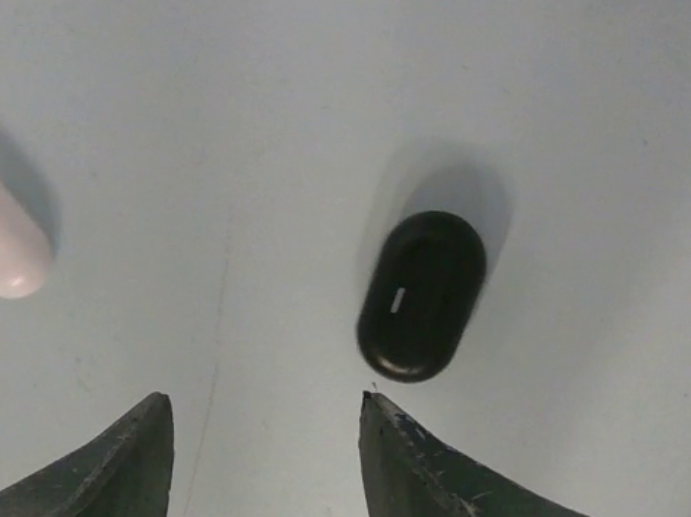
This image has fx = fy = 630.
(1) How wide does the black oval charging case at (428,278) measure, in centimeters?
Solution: ~3.8 cm
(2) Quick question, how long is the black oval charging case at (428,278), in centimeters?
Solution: ~6.4 cm
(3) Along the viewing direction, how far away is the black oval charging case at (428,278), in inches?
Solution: ~8.9 in
